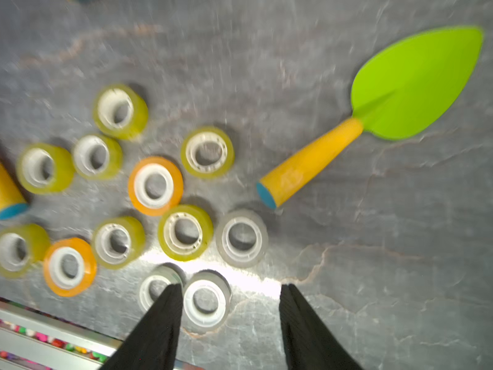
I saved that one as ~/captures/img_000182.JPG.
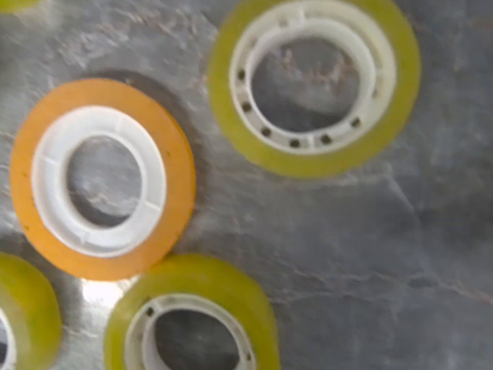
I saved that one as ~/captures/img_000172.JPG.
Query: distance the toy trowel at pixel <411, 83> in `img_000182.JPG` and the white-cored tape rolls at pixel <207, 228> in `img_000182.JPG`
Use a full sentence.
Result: The real-world distance between the toy trowel at pixel <411, 83> in `img_000182.JPG` and the white-cored tape rolls at pixel <207, 228> in `img_000182.JPG` is approximately 21.6 cm.
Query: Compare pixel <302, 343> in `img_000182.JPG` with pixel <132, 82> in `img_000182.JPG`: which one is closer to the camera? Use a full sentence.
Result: The nearer to the camera, of pixel <302, 343> in `img_000182.JPG` and pixel <132, 82> in `img_000182.JPG`, is pixel <302, 343> in `img_000182.JPG`.
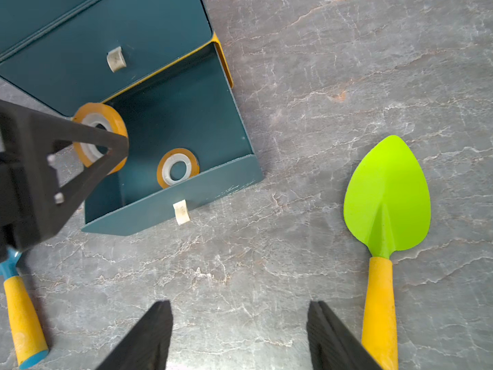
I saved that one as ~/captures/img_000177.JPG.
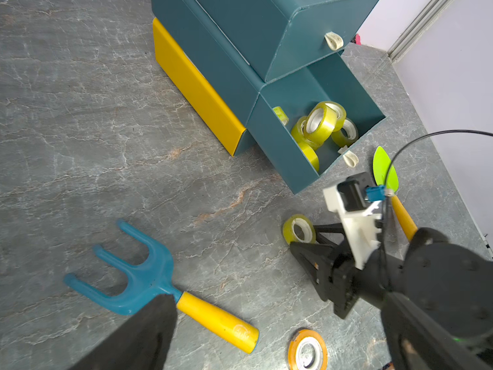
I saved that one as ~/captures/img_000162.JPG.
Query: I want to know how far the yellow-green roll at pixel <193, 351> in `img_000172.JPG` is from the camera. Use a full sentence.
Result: The camera sees the yellow-green roll at pixel <193, 351> in `img_000172.JPG` at a depth of 12.0 cm.
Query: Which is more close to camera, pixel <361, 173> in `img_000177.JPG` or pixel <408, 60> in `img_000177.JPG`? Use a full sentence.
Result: Looking at pixel <361, 173> in `img_000177.JPG` and pixel <408, 60> in `img_000177.JPG`, the camera sits closer to pixel <361, 173> in `img_000177.JPG`.
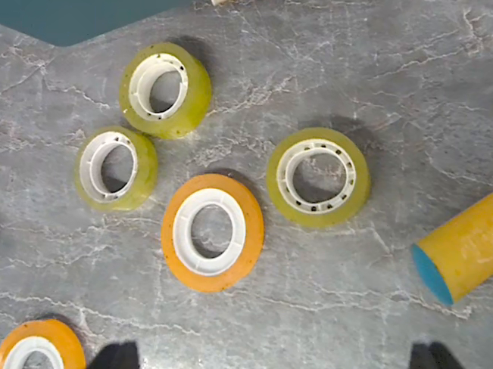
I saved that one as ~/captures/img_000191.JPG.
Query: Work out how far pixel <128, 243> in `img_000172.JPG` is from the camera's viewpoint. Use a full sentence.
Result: From where the picture was taken, pixel <128, 243> in `img_000172.JPG` is about 11.1 cm away.
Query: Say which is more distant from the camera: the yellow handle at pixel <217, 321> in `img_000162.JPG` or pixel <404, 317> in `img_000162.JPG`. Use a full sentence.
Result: In terms of distance to the camera, between the yellow handle at pixel <217, 321> in `img_000162.JPG` and pixel <404, 317> in `img_000162.JPG` the larger belongs to the yellow handle at pixel <217, 321> in `img_000162.JPG`.
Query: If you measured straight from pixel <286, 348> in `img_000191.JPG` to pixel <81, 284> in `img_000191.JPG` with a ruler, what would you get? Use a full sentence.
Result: Pixel <286, 348> in `img_000191.JPG` and pixel <81, 284> in `img_000191.JPG` are 11.8 cm apart.
